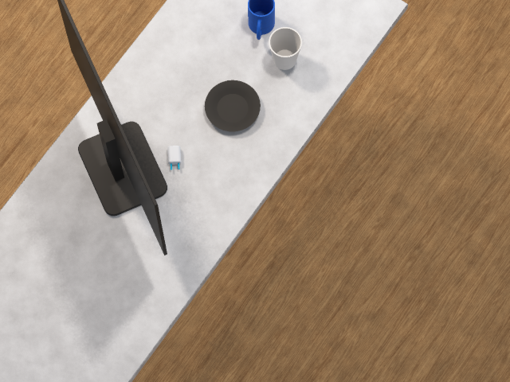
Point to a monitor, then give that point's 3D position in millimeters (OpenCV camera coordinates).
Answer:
[115, 147], at (-336, -104, 3938)

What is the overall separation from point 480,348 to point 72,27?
1816 millimetres

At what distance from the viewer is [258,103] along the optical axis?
13.778 ft

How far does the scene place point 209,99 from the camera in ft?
13.803

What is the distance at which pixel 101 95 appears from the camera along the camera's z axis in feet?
12.345

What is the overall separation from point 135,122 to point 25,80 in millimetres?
1140

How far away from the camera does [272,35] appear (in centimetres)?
416.7

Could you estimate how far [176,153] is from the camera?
13.625 ft

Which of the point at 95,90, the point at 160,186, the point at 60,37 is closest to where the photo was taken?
the point at 95,90

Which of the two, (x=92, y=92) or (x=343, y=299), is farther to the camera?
(x=343, y=299)

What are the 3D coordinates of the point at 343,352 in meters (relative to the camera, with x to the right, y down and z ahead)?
(0.267, 0.487, 4.933)

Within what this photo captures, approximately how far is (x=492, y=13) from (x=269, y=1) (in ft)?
4.281

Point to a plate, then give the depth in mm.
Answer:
(232, 106), 4214 mm

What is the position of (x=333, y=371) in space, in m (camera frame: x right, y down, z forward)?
(0.235, 0.540, 4.914)

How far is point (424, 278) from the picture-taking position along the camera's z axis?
16.432 feet

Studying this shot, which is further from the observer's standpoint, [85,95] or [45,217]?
[85,95]

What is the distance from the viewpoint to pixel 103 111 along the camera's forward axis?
3891mm

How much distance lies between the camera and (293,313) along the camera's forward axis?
16.320 feet

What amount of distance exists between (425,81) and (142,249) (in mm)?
1489
